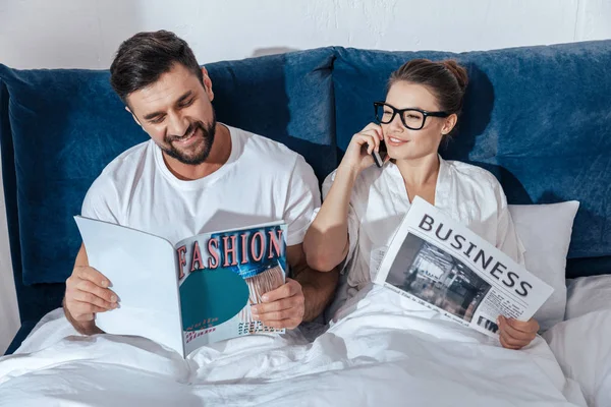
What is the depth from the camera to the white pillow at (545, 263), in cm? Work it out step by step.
Edges: (536, 204), (545, 330)
Actual span across the line of sight ≈ 34.9 cm
Span in the image = √((545 − 536)² + (330 − 204)²) = 126 px
Focal length ≈ 650 px
Depth = focal length × actual span / span in the image = 650 × 34.9 / 126 = 180.0 cm
